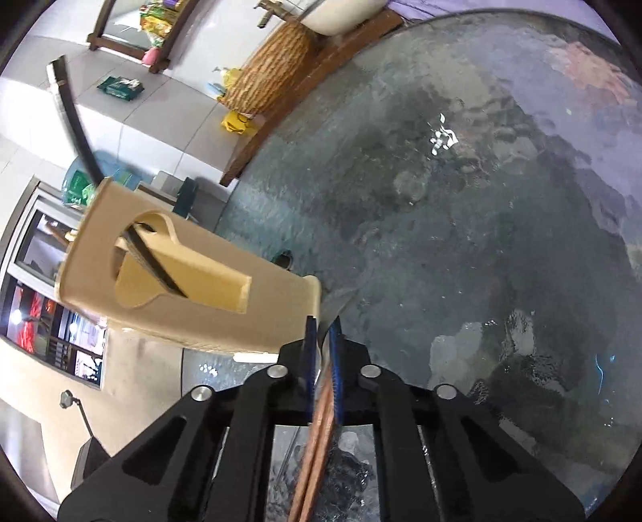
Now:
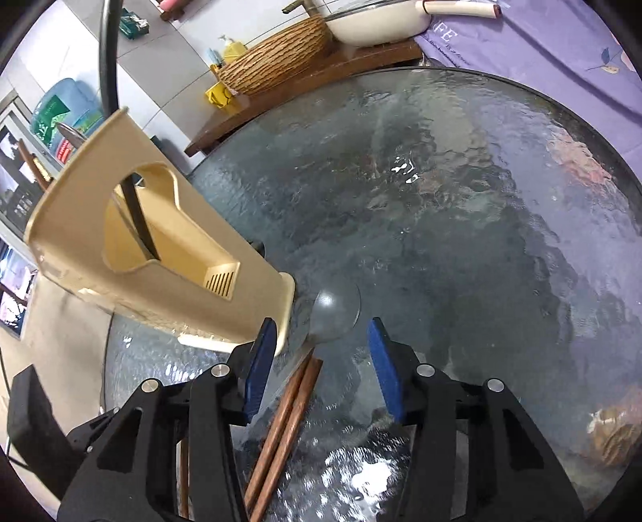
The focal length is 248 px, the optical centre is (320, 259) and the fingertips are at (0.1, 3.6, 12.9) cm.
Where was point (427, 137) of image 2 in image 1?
[438, 101]
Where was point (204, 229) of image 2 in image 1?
[206, 256]
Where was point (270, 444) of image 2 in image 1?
[310, 448]
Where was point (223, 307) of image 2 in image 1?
[239, 321]
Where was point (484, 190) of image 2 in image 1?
[512, 137]
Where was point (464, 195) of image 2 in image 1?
[494, 149]
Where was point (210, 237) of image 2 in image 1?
[214, 261]
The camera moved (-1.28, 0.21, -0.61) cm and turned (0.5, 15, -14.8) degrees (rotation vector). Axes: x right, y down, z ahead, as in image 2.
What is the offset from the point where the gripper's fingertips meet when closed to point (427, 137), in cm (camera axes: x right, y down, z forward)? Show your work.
Match in image 1: (438, 101)
Lens distortion: too large to triangulate
Estimated depth ~ 19.8 cm
Right of the camera ~ 10.1 cm
Down from the camera ~ -11.4 cm
Offset = (right, down, depth) - fingertips = (10.1, -11.4, 19.8) - (0.1, 3.6, 12.9) = (10.0, -15.0, 6.9) cm
Is that point where the fingertips would close? no
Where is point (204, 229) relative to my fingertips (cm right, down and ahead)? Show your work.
Match in image 1: (206, 256)
Lens distortion: too large to triangulate
Estimated depth ~ 11.7 cm
Right of the camera ~ -6.0 cm
Down from the camera ~ -1.5 cm
Offset = (right, down, depth) - fingertips = (-6.0, -1.5, 11.7) - (0.1, 3.6, 12.9) = (-6.1, -5.1, -1.2) cm
Is that point where the fingertips would close? no
